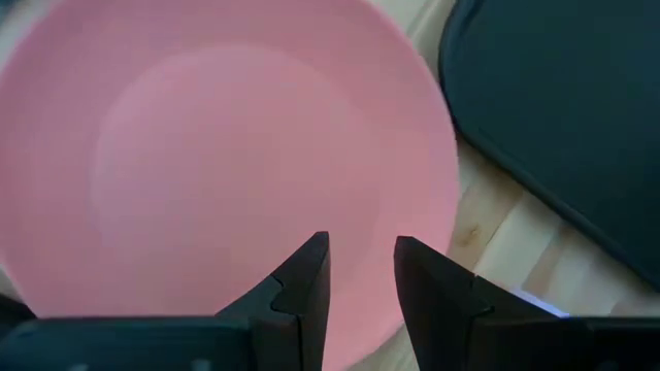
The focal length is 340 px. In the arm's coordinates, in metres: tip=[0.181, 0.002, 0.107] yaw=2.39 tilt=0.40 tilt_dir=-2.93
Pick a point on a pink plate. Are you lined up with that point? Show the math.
Pink plate: pixel (225, 127)
Spot straight below the gripper: (308, 214)
Error right in the image ≈ -0.052 m
Error up in the image ≈ 0.056 m
Image right, in the arm's axes = (cos(yaw), sin(yaw)) = (cos(2.39), sin(2.39)) = (-0.731, 0.683)
Image up, in the arm's axes = (-sin(yaw), cos(yaw)) = (-0.683, -0.731)
Move = error right × image right + error up × image up = -0.052 × (-0.731, 0.683) + 0.056 × (-0.683, -0.731) = (0.000, -0.076) m
Target = tip + move = (0.181, 0.002) + (0.000, -0.076) = (0.181, -0.074) m
Length of the move = √(0.000² + (-0.076)²) = 0.076 m
Lined up (within 0.02 m)? 0.076 ≥ 0.02, so no
